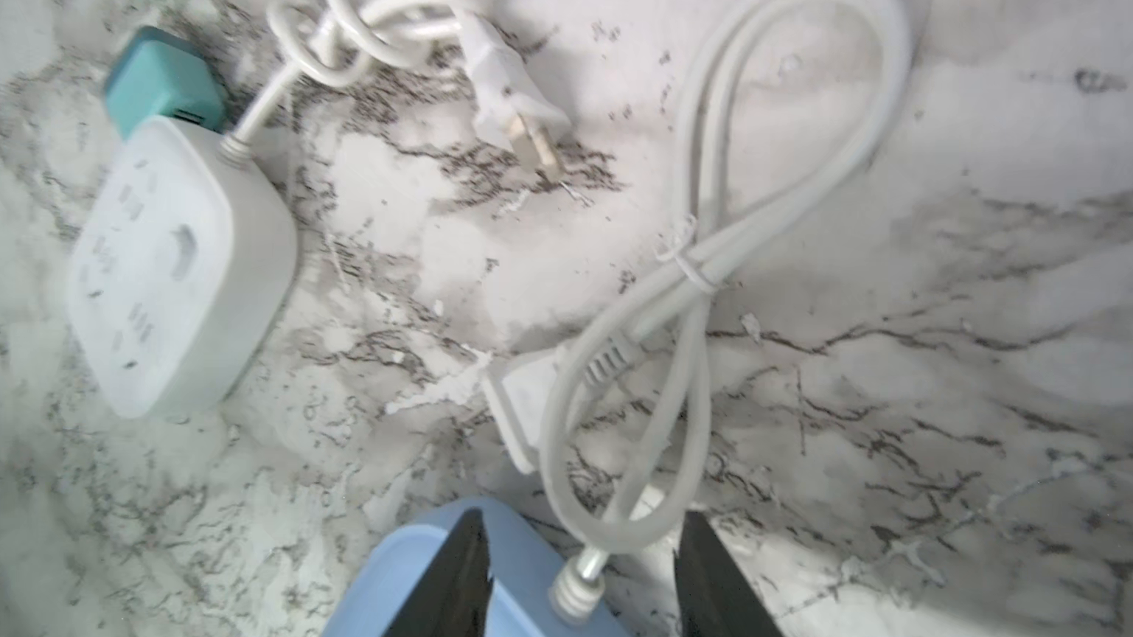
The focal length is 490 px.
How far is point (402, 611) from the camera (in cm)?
7.0
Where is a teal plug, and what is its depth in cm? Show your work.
Pixel: (160, 80)
Endpoints: (104, 85), (213, 75)
Apparent size = sqrt((213 - 104)**2 + (85 - 75)**2) = 109 px
Real size ~ 4.9 cm
Depth = focal length * real size / apparent size = 490 * 4.9 / 109 = 22.0 cm
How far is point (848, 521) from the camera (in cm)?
11.9
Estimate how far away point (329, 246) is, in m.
0.199
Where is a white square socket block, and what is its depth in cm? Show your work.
Pixel: (185, 249)
Endpoints: (110, 406), (231, 165)
Apparent size = sqrt((231 - 110)**2 + (406 - 165)**2) = 270 px
Real size ~ 10.2 cm
Depth = focal length * real size / apparent size = 490 * 10.2 / 270 = 18.5 cm
